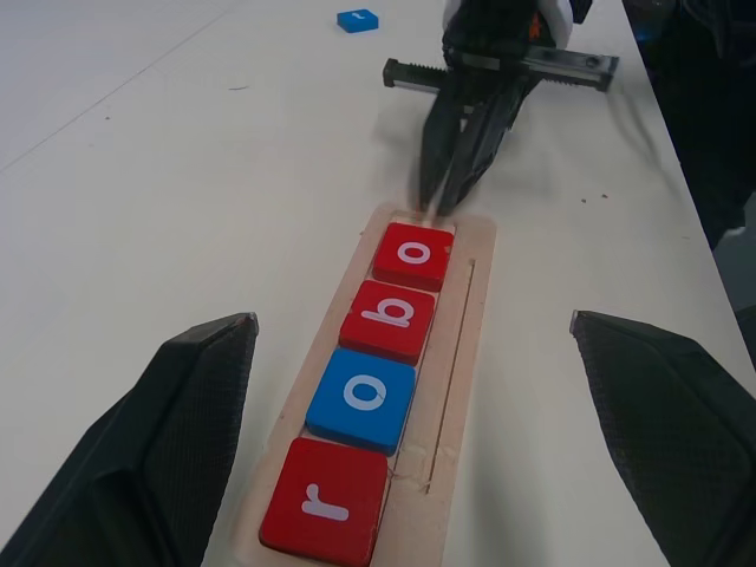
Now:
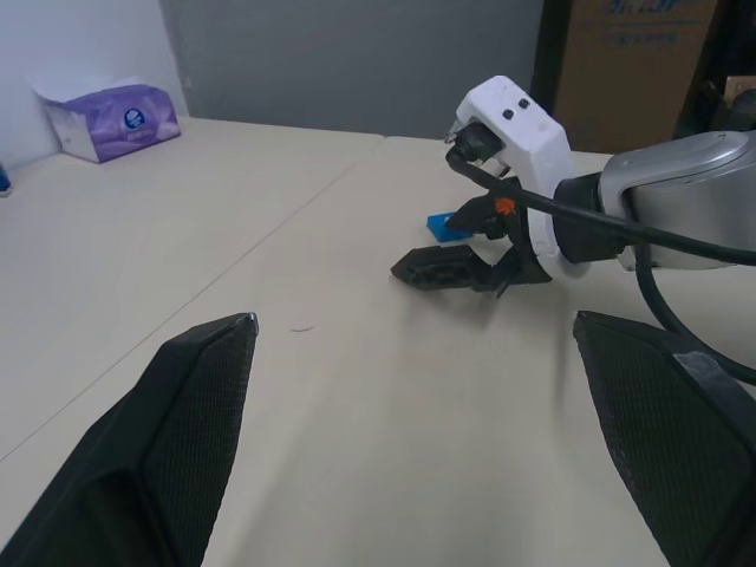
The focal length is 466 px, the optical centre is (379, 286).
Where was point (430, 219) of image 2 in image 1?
[339, 15]
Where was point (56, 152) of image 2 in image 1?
out of view
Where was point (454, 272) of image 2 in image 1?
moved
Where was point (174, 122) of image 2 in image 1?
out of view
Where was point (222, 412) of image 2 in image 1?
on the gripper
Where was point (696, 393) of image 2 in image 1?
on the gripper
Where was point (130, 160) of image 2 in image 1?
out of view
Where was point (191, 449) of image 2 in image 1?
on the gripper
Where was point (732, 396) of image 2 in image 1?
on the gripper
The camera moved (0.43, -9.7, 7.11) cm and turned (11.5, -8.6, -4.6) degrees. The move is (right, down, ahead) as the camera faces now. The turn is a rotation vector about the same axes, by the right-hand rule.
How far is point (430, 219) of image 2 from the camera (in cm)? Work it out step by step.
Match in image 1: (339, 15)
Lens distortion: small
Corrected for the turn = (339, 15) rotated by (-11.5, 8.6, 4.6) degrees = (426, 129)
Parallax in y = 129 - 219 = -90 px
Pixels from centre = 129 - 286 = -157 px
Depth = (focal length * move down - pixels from centre * move ahead) / parallax = (466 * (-9.7) - (-157) * 7.11) / (-90) = (-4520.2 - (-1116.27)) / (-90) = -3403.93 / (-90) = 37.8 cm
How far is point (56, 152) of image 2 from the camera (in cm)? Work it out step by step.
Match in image 1: out of view, so can't triangulate
Depth by eye: about 66.8 cm
